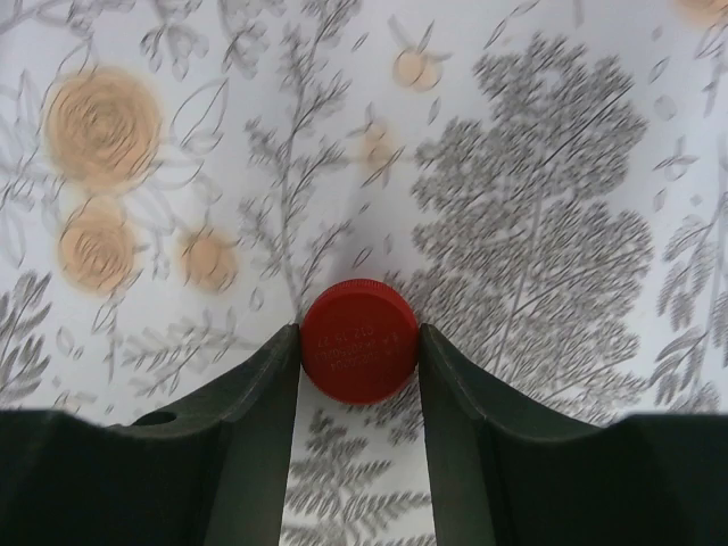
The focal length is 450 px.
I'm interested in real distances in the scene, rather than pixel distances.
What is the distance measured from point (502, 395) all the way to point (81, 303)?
14.4cm

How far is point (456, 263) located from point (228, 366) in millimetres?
87

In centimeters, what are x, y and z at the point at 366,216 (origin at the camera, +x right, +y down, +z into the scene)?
(0.1, -2.0, 14.9)

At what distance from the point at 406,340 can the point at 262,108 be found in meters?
0.089

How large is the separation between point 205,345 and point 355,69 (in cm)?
10.6

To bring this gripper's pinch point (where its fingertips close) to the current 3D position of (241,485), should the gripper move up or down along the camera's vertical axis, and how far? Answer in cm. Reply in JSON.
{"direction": "down", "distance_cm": 1.7}

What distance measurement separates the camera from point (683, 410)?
0.505ft

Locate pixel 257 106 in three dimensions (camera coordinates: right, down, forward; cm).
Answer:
(-3.5, -5.6, 14.6)

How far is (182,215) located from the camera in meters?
0.151

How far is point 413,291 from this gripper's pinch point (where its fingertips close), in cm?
2.3

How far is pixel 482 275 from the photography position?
0.494ft

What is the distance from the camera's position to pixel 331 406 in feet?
0.515

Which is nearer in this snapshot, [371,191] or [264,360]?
[264,360]

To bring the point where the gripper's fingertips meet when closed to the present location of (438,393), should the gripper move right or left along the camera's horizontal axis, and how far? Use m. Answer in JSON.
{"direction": "right", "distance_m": 0.020}

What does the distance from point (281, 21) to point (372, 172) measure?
0.057 metres

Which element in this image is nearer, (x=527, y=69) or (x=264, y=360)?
(x=264, y=360)

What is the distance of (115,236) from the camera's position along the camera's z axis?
15.2 cm

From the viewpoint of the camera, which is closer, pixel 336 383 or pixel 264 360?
pixel 264 360

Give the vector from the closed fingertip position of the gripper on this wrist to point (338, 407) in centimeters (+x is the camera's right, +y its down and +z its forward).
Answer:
(-0.8, 2.6, 0.8)

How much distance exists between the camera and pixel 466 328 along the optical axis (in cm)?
15.3

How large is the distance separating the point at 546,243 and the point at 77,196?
0.159 metres

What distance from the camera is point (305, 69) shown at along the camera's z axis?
0.144 metres

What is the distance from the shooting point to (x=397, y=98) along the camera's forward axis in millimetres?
145

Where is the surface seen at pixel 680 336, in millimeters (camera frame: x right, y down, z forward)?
(108, 20, 151)

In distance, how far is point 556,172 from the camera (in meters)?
0.146
